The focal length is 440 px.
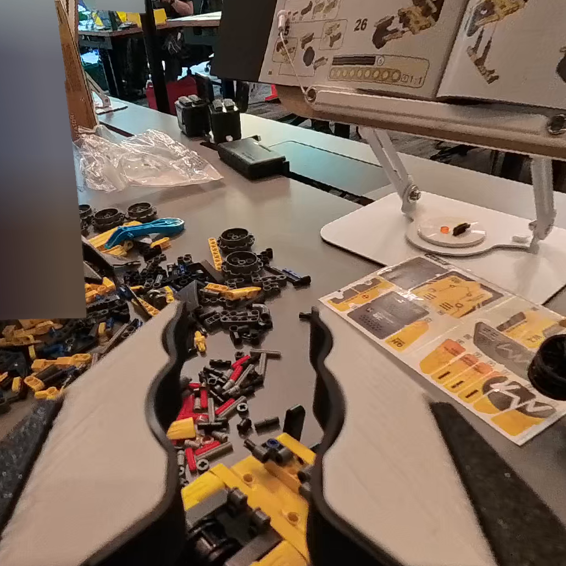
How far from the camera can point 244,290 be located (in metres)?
0.388

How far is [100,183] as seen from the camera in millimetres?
633

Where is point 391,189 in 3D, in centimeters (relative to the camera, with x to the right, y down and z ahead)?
(13.3, -10.9, 59.3)

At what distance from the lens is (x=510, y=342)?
1.077 feet

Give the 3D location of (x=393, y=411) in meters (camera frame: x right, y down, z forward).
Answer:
(0.022, 0.027, 0.089)

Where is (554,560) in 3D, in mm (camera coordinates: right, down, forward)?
(39, 40, 61)

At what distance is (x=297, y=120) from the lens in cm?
327.4

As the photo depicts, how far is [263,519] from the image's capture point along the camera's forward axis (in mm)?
189

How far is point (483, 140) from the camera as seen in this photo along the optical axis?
320 mm

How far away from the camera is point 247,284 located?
1.353ft

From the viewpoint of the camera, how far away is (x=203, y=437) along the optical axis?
26.4 cm

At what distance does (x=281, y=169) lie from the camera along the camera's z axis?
0.662 metres
